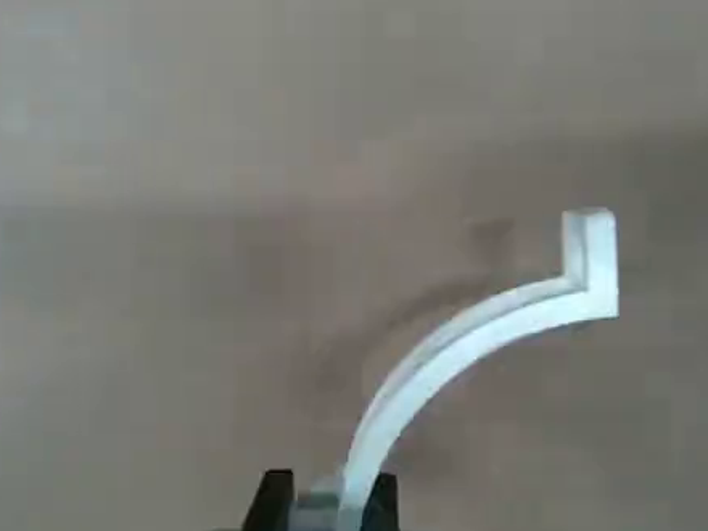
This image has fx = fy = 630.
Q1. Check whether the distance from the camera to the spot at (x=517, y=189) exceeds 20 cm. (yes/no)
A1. No.

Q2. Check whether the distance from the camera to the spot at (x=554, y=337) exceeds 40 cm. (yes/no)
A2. No.

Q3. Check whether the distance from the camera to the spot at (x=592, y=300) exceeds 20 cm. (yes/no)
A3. No.

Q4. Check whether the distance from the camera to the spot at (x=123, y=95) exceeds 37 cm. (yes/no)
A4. No.

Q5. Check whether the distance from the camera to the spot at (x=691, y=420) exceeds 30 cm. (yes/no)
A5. No.

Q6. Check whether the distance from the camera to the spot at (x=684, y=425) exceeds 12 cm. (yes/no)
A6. Yes.

